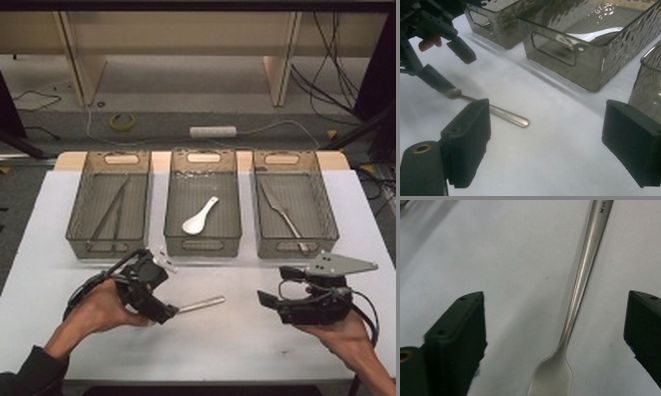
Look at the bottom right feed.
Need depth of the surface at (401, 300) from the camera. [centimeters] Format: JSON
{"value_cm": 14.6}
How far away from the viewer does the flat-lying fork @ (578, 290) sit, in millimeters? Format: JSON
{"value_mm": 146}
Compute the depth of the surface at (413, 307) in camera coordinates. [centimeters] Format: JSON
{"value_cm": 14.6}
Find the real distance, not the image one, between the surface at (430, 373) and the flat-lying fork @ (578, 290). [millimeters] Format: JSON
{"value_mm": 101}
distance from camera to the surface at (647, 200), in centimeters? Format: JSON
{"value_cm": 15.4}
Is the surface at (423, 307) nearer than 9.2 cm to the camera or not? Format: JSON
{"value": false}
